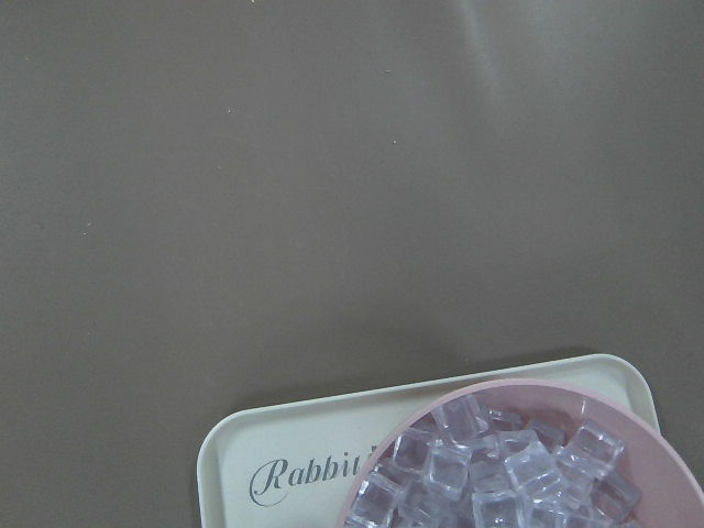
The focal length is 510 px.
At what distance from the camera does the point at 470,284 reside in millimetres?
371

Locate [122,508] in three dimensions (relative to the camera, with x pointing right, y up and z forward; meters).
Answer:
(-0.148, -0.157, 0.328)

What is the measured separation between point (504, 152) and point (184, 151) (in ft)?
0.784

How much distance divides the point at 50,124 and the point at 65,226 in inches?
3.04

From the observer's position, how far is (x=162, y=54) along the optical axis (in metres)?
0.383

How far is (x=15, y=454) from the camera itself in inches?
12.97

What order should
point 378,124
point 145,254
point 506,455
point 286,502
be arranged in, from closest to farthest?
point 506,455 → point 286,502 → point 145,254 → point 378,124

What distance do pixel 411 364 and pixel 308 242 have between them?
0.113 metres

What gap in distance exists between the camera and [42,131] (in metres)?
0.367

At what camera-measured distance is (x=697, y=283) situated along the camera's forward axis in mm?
383

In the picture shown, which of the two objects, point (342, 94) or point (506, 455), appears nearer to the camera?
point (506, 455)

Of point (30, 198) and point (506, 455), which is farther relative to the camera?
point (30, 198)

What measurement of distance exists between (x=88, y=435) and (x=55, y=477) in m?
0.033

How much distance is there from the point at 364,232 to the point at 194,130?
0.146 metres

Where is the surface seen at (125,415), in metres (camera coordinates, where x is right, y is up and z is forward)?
(-0.150, -0.099, 0.339)

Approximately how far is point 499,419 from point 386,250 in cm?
13.8

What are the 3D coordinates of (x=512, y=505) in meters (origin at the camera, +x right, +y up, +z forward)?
(0.088, -0.132, 0.281)

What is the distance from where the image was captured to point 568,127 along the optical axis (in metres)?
0.397

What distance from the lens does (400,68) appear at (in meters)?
0.395

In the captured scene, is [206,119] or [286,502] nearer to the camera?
[286,502]

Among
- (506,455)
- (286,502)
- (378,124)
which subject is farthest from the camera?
(378,124)

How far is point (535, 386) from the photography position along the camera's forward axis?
0.921ft

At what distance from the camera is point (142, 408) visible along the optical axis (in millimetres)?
340
